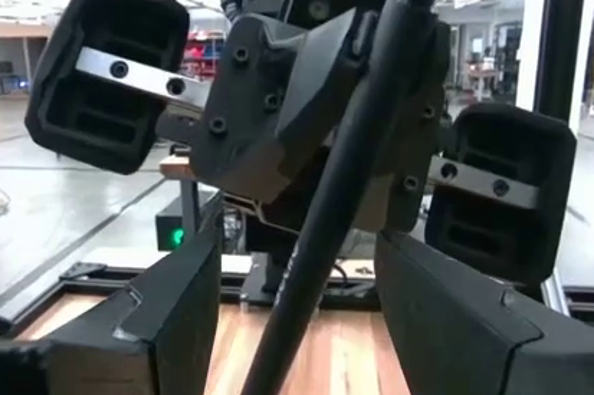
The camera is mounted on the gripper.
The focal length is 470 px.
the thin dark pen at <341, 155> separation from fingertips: 2.6cm
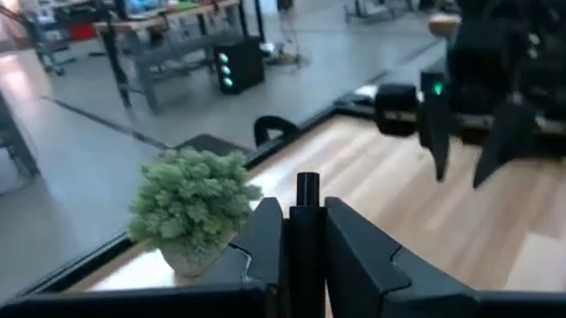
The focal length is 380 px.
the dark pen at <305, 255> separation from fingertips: 1.6cm
